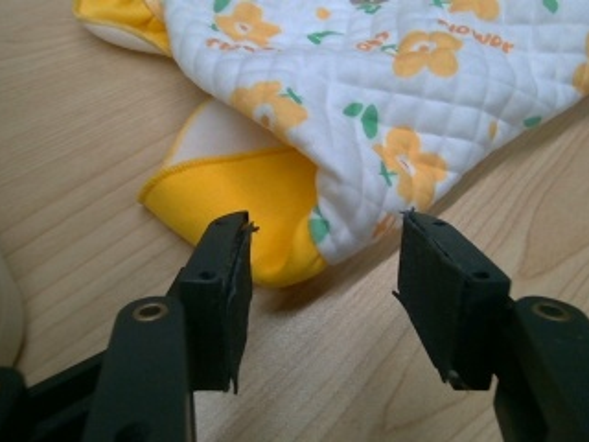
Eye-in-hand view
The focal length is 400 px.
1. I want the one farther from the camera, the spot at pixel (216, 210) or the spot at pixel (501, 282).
Looking at the spot at pixel (216, 210) and the spot at pixel (501, 282), the one further back is the spot at pixel (216, 210).
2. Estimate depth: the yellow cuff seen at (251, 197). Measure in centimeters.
Relative to the camera, the yellow cuff seen at (251, 197) sits at a depth of 11.8 centimetres.
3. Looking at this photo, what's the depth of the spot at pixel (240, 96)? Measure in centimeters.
Measured from the camera, the spot at pixel (240, 96) is 11.2 centimetres away.
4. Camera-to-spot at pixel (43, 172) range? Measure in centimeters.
The camera depth at the spot at pixel (43, 172) is 15.0 centimetres.
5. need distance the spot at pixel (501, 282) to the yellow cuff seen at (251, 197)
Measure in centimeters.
Measured point to point, the spot at pixel (501, 282) and the yellow cuff seen at (251, 197) are 7.1 centimetres apart.
